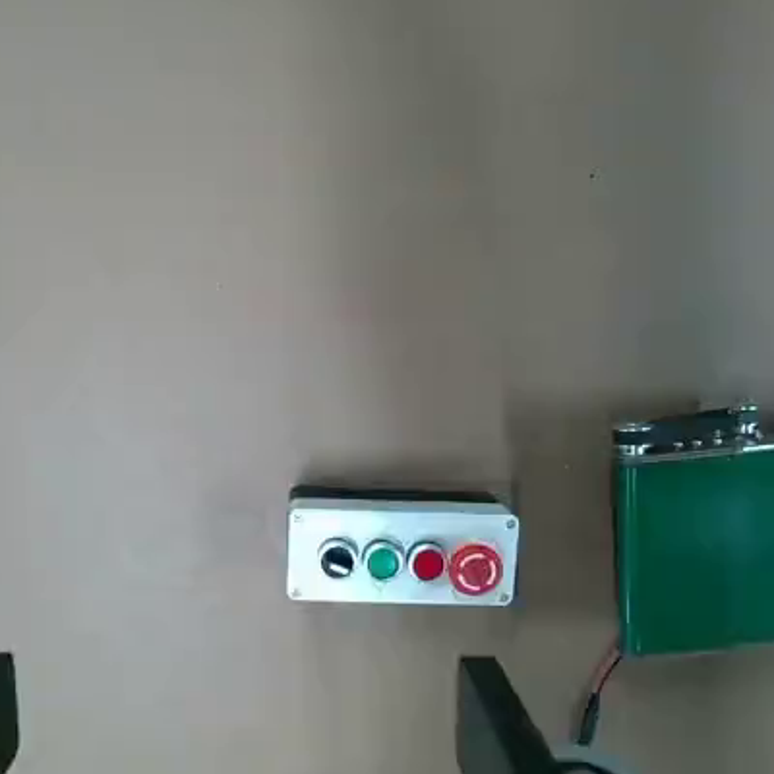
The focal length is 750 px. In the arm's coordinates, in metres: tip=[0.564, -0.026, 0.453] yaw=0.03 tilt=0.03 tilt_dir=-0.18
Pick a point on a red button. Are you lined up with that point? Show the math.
Red button: at (475, 564)
Where the gripper would land: (265, 412)
Error right in the picture: about 0.151 m
Error up in the picture: about -0.101 m
Picture right, in the arm's axes = (cos(yaw), sin(yaw)) = (cos(0.03), sin(0.03)) = (1.000, 0.030)
Picture up, in the arm's axes = (-sin(yaw), cos(yaw)) = (-0.030, 1.000)
Move = error right * picture right + error up * picture up = 0.151 * (1.000, 0.030) + (-0.101) * (-0.030, 1.000) = (0.154, -0.096) m
Target = tip + move = (0.564, -0.026) + (0.154, -0.096) = (0.718, -0.122) m
Distance to move = sqrt(0.154^2 + (-0.096)^2) = 0.181 m
Lined up (within 0.02 m)? 0.181 >= 0.02, so no
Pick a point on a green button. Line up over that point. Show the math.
Green button: at (384, 560)
Where the gripper would land: (265, 412)
Error right in the picture: about 0.087 m
Error up in the picture: about -0.100 m
Picture right, in the arm's axes = (cos(yaw), sin(yaw)) = (cos(0.03), sin(0.03)) = (1.000, 0.030)
Picture up, in the arm's axes = (-sin(yaw), cos(yaw)) = (-0.030, 1.000)
Move = error right * picture right + error up * picture up = 0.087 * (1.000, 0.030) + (-0.100) * (-0.030, 1.000) = (0.090, -0.097) m
Target = tip + move = (0.564, -0.026) + (0.090, -0.097) = (0.654, -0.123) m
Distance to move = sqrt(0.090^2 + (-0.097)^2) = 0.132 m
Already lined up (within 0.02 m)? 0.132 >= 0.02, so no
